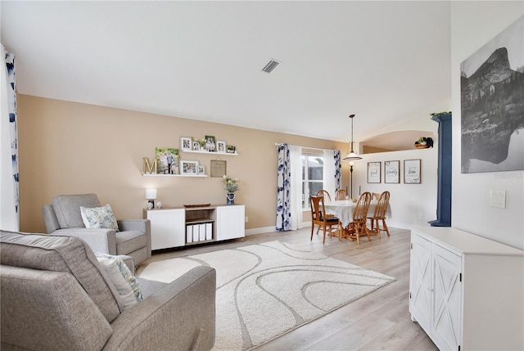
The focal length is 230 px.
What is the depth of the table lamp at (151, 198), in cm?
374.0
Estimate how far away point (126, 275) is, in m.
1.16
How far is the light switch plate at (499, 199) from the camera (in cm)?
149.1
